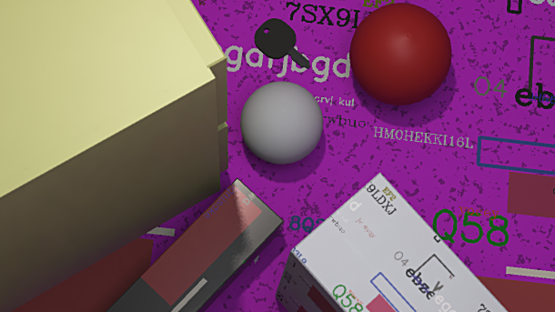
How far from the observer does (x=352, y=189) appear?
0.718 meters

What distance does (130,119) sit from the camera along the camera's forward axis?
1.558 ft

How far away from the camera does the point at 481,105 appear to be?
2.422 feet

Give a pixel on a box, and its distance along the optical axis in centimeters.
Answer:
(166, 297), 65.7 centimeters

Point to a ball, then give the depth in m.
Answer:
(400, 54), 0.673 m

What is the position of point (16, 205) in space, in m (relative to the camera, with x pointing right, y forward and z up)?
(-0.123, 0.487, -0.023)

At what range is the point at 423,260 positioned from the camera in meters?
0.513

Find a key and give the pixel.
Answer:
(278,41)

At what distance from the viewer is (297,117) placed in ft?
2.206

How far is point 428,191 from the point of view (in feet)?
2.364

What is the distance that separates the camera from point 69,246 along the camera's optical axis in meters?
0.616

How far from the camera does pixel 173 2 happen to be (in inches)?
19.66
